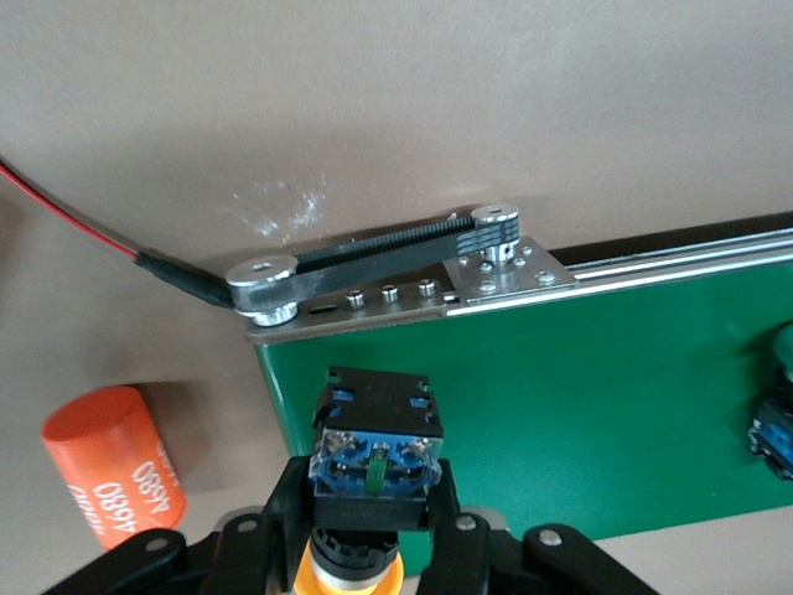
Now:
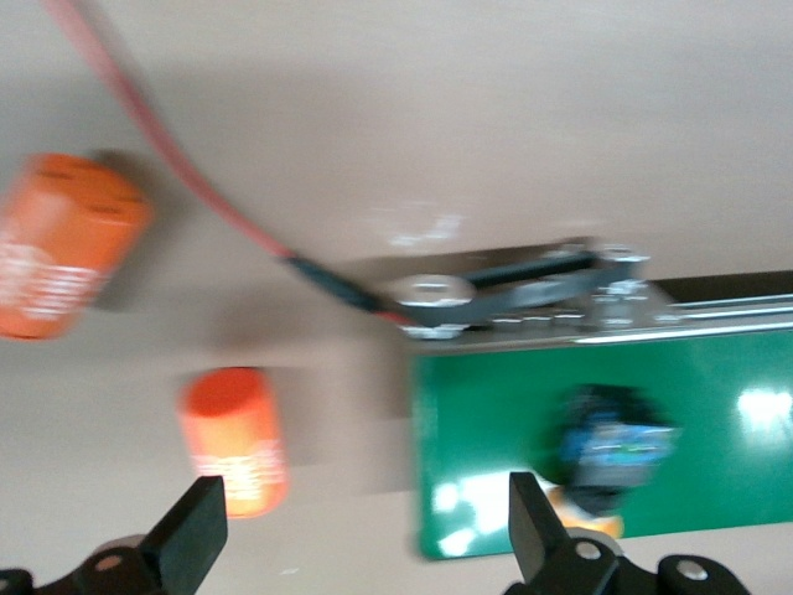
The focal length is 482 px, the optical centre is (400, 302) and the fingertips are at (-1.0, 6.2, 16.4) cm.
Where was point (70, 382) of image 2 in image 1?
out of view
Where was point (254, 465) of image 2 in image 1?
[127, 492]
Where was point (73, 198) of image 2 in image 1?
out of view
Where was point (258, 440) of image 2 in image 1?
[126, 463]
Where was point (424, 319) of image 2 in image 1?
[242, 300]
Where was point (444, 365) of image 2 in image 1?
[284, 351]
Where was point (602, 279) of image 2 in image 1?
[470, 243]
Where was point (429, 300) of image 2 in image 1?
[249, 280]
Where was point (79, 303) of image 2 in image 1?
out of view
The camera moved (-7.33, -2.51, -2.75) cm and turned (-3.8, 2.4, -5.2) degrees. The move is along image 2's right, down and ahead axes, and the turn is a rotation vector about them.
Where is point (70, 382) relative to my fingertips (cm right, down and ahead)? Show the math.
Match in image 1: out of view, so can't triangulate
Estimated depth: about 28.3 cm
Right of the camera: about -19.7 cm
Down from the camera: about 4.7 cm
Offset = (right, down, depth) - fingertips = (-19.7, 4.7, 28.3) - (-1.0, 6.2, 16.4) = (-18.7, -1.5, 11.9) cm
Between the fingers? no
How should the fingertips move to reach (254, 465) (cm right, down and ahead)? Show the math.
Match in image 1: (127, 492)
Lens distortion: small
Corrected for the turn = (127, 492) rotated by (3.8, -2.4, 5.2) degrees = (91, 434)
Parallax in x = 91 - 254 = -163 px
Pixels from centre = 91 - 400 = -309 px
Depth = (focal length * move right - pixels from centre * move ahead) / parallax = (482 * (-7.33) - (-309) * (-2.75)) / (-163) = (-3533.06 - 849.75) / (-163) = -4382.81 / (-163) = 26.9 cm
Right of the camera = (x - centre x) * depth / focal length = (254 - 400) * 26.9 / 482 = -8.1 cm
Down from the camera = (y - centre y) * depth / focal length = (465 - 302) * 26.9 / 482 = 9.1 cm
Offset = (right, down, depth) - fingertips = (-8.1, 9.1, 26.9) - (-1.0, 6.2, 16.4) = (-7.1, 2.9, 10.5) cm
Between the fingers? no
